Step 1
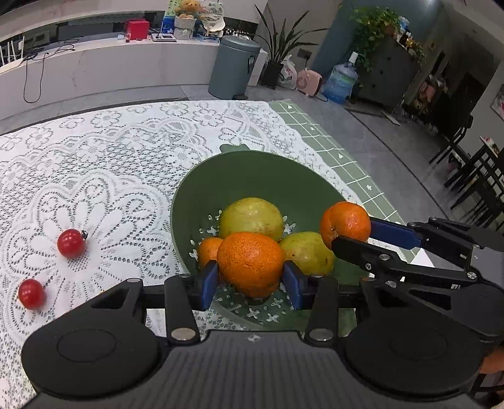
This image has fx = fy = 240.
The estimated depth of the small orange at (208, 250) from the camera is 0.207 metres.
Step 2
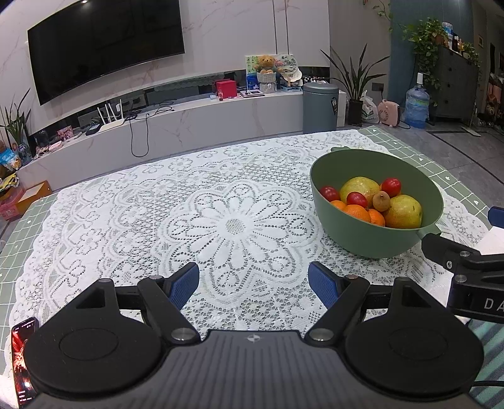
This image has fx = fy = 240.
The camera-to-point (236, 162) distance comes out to 0.514 metres.
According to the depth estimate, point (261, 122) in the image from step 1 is 0.475 metres from the camera.
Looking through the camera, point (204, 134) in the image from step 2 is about 1.535 metres away.
